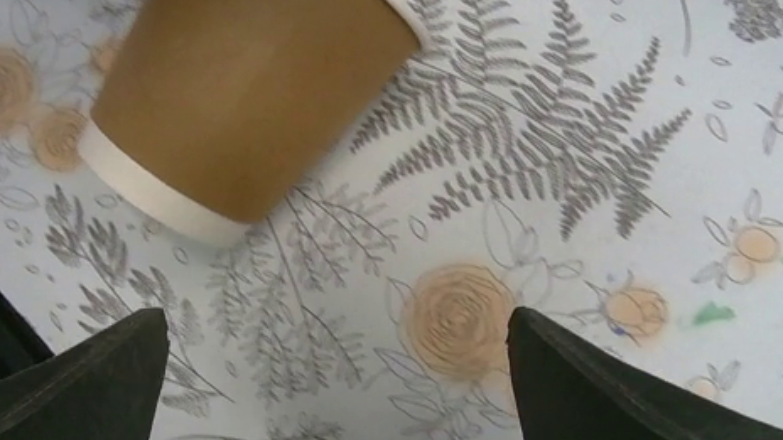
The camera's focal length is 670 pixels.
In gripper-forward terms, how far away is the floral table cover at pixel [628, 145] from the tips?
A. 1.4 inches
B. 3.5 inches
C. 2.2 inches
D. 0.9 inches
B. 3.5 inches
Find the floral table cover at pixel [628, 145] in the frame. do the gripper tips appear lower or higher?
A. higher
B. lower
B. lower
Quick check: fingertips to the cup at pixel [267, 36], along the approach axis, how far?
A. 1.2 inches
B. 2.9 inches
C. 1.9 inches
B. 2.9 inches
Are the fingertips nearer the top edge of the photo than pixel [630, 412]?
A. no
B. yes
B. yes
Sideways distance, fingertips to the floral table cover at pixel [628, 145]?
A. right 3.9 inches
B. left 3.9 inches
A. right 3.9 inches
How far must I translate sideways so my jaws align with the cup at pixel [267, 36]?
left 0.7 inches
